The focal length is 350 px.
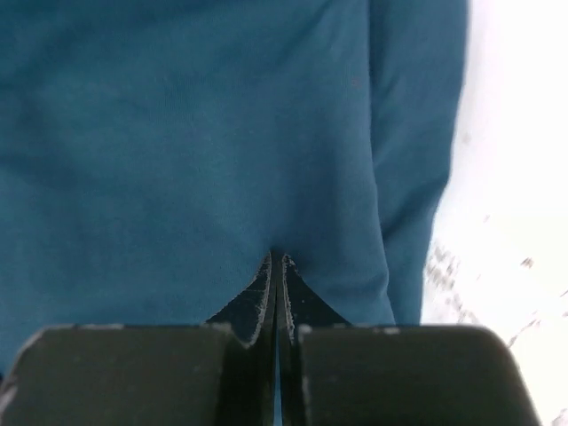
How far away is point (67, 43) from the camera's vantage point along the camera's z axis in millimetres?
134

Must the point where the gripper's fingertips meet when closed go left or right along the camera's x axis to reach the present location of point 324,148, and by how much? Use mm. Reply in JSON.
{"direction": "right", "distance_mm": 19}

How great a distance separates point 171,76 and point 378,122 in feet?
0.28

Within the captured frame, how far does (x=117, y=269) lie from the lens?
5.85 inches

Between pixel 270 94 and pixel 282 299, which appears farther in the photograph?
pixel 270 94

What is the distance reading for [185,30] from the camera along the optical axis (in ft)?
0.44

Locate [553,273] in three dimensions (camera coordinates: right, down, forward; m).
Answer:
(0.122, 0.027, 0.154)

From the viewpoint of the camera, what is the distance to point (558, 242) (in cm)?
15.3

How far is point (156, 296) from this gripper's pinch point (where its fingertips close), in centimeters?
5.5

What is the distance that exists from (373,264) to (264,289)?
0.194ft

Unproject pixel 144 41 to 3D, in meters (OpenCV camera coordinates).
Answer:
(-0.054, -0.067, 0.134)

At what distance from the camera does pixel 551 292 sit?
0.15 meters

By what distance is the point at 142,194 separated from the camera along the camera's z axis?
0.474 ft

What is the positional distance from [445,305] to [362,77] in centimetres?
10.8

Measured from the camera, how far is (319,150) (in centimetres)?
14.0

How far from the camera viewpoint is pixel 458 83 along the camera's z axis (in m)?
0.14

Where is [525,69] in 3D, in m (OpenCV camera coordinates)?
(0.104, -0.062, 0.147)

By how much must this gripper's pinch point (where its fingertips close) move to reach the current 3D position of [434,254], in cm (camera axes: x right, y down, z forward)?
(7.1, -0.2, 0.9)

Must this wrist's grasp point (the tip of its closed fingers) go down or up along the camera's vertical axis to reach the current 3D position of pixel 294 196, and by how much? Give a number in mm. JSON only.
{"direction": "up", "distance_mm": 28}

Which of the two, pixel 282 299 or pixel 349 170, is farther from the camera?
pixel 349 170

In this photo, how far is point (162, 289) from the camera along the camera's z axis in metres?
0.15

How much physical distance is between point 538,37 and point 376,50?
72mm

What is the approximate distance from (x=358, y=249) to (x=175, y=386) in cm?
11.9

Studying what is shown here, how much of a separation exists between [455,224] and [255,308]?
110 millimetres

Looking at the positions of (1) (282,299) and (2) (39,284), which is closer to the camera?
(1) (282,299)
